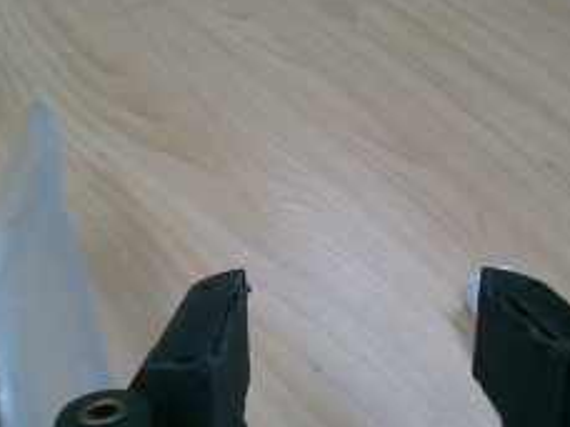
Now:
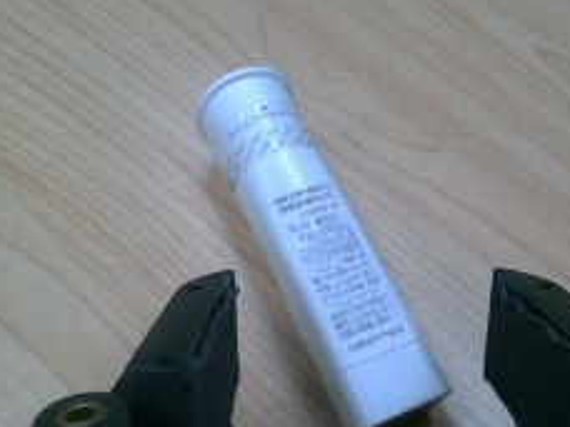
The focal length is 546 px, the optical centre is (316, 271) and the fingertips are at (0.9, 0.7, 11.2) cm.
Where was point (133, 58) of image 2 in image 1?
[403, 234]
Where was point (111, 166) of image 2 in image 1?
[398, 306]
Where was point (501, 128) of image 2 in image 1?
out of view
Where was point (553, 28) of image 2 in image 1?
out of view
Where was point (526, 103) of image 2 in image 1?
out of view
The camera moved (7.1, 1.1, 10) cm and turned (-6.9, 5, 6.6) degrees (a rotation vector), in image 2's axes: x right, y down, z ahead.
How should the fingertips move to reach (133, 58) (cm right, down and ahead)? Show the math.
Same point in image 1: (403, 234)
Lens distortion: small
Without the rotation = (403, 234) rotated by (6.9, -5, -6.6) degrees = (347, 161)
Parallax in x = 347 - 133 = 214 px
Pixels from centre = 347 - 316 = 31 px
Depth = (focal length × move right - pixels from centre × move ahead) / parallax = (546 × 7.1 - 31 × 10) / 214 = (3876.6 - 310) / 214 = 3566.6 / 214 = 16.7 cm
Right of the camera = (x - centre x) × depth / focal length = (133 - 316) × 16.7 / 546 = -5.6 cm
Down from the camera = (y - centre y) × depth / focal length = (58 - 271) × 16.7 / 546 = -6.5 cm
Offset = (right, down, depth) - fingertips = (-5.6, -6.5, 16.7) - (0.9, 0.7, 11.2) = (-6.5, -7.2, 5.5) cm
Would closing now pinch that exact spot? no
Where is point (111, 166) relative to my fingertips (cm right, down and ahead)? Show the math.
Same point in image 1: (398, 306)
Lens distortion: small
Without the rotation = (398, 306) rotated by (6.9, -5, -6.6) degrees = (350, 233)
Parallax in x = 350 - 111 = 239 px
Pixels from centre = 350 - 316 = 34 px
Depth = (focal length × move right - pixels from centre × move ahead) / parallax = (546 × 7.1 - 34 × 10) / 239 = (3876.6 - 340) / 239 = 3536.6 / 239 = 14.8 cm
Right of the camera = (x - centre x) × depth / focal length = (111 - 316) × 14.8 / 546 = -5.6 cm
Down from the camera = (y - centre y) × depth / focal length = (166 - 271) × 14.8 / 546 = -2.8 cm
Offset = (right, down, depth) - fingertips = (-5.6, -2.8, 14.8) - (0.9, 0.7, 11.2) = (-6.5, -3.5, 3.6) cm
Would closing now pinch that exact spot? no
